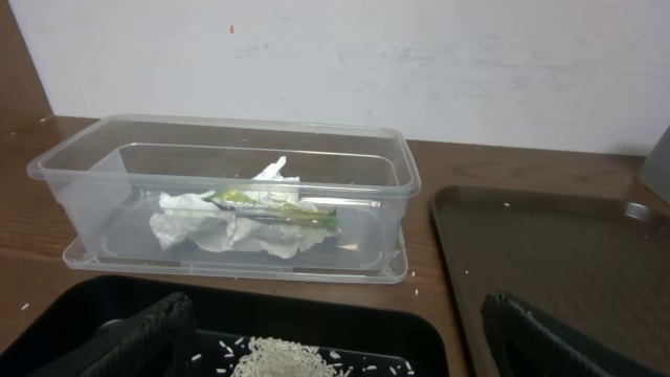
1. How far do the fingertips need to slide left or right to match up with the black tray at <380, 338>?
3.2 cm to the right
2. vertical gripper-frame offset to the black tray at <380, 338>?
13.7 cm down
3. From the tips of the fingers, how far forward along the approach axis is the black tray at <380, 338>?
about 10.5 cm
